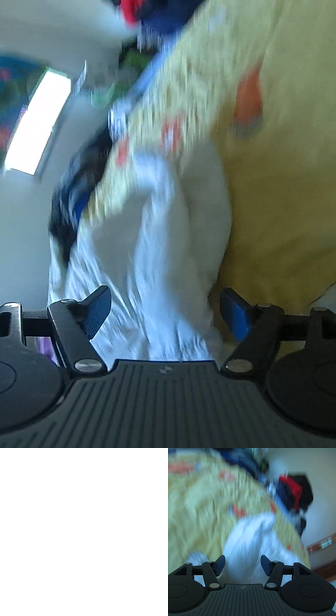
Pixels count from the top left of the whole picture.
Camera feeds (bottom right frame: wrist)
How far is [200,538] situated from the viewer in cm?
18.6

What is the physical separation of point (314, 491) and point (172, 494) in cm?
247.4

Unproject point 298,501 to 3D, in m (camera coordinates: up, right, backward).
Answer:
(0.569, 0.883, -1.608)

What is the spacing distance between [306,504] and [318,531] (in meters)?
0.788

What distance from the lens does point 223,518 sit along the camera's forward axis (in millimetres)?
266

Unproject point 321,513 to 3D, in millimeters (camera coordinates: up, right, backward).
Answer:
(445, 1636, -1812)

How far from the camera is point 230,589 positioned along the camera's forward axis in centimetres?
5.5

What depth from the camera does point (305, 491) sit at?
1.497 m

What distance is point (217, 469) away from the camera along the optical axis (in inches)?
14.12

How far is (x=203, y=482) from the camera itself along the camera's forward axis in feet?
0.857

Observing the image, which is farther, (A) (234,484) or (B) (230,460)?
(B) (230,460)

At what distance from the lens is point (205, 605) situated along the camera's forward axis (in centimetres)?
3.7

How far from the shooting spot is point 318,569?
2151mm

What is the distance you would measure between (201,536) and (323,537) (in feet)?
8.380

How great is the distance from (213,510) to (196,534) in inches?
3.47

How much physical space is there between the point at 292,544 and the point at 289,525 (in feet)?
0.711

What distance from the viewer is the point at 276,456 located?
2.004 m

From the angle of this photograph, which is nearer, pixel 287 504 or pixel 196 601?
pixel 196 601

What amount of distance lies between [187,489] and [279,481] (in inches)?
68.62

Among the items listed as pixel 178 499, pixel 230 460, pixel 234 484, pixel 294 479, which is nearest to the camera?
pixel 178 499

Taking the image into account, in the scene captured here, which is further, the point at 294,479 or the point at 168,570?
the point at 294,479

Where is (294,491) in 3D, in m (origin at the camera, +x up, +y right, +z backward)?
(0.689, 0.737, -1.453)

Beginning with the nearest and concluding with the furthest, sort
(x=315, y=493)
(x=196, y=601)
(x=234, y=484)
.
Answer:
(x=196, y=601)
(x=234, y=484)
(x=315, y=493)
